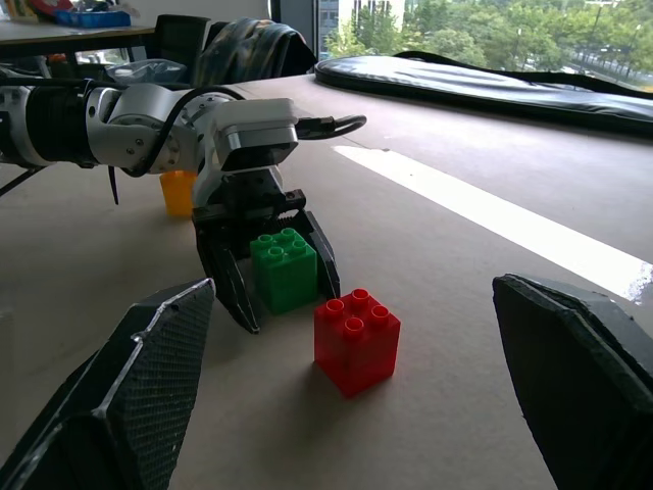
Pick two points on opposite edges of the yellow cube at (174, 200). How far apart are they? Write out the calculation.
Physical span ≈ 4.2 cm
Opposite edges: (172, 217), (178, 170)
Apparent span = sqrt((178 - 172)^2 + (217 - 170)^2) = 47 px
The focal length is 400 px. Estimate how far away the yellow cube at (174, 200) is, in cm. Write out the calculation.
Depth = focal length * physical span / apparent span = 400 * 4.2 / 47 = 35.7 cm
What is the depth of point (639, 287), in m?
0.26
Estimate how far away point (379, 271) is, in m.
0.28
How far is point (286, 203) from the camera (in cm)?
27.3
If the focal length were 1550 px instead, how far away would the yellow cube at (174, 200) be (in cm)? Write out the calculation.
Depth = focal length * physical span / apparent span = 1550 * 4.2 / 47 = 138.5 cm
